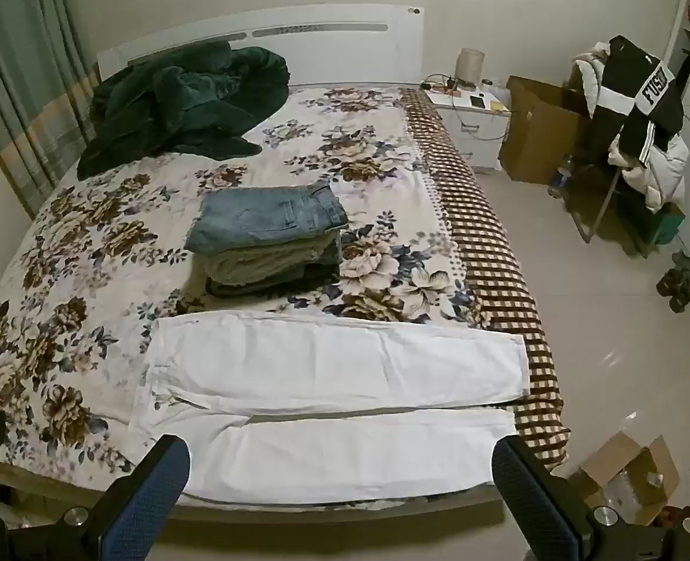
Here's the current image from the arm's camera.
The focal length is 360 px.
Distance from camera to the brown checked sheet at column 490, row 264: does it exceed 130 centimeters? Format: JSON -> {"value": false}
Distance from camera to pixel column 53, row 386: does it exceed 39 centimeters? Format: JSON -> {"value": true}
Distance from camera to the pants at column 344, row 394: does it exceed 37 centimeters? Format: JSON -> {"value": true}
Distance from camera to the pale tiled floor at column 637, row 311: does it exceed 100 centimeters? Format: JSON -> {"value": true}
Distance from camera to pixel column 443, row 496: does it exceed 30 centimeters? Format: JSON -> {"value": true}
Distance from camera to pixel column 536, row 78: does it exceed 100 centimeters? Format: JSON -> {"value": true}
